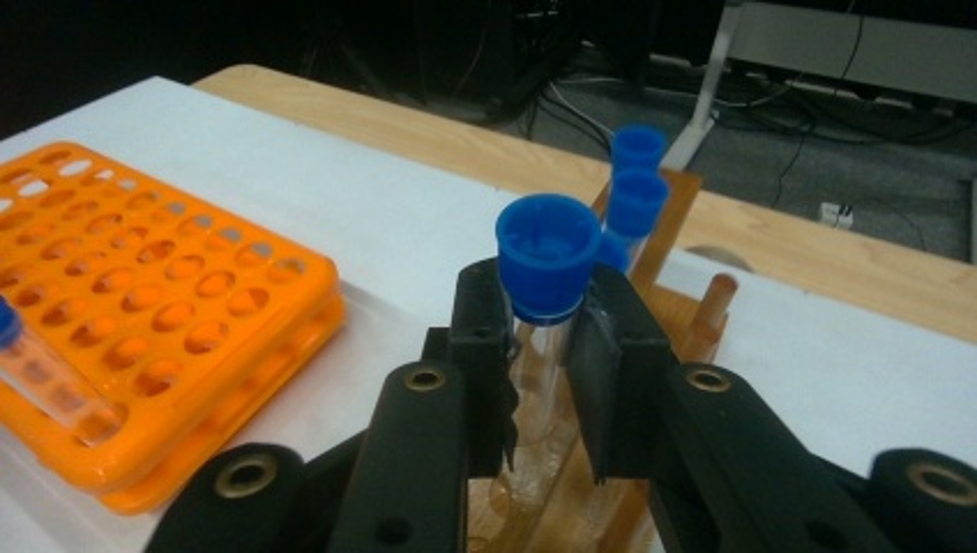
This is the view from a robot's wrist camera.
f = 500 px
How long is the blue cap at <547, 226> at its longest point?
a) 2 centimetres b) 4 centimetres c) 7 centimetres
a
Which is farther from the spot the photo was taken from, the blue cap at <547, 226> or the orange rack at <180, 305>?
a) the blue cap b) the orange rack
b
